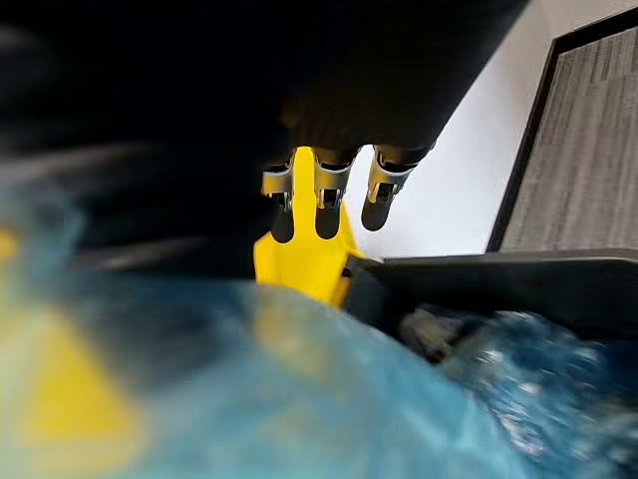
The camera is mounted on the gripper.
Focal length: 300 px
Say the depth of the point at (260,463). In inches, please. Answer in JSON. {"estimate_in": 2.9}
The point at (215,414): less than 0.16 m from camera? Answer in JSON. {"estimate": true}
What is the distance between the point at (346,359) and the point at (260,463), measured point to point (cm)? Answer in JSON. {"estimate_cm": 4.9}
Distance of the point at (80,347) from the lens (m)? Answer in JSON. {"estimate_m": 0.061}
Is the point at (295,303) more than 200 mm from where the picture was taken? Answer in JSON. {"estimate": false}
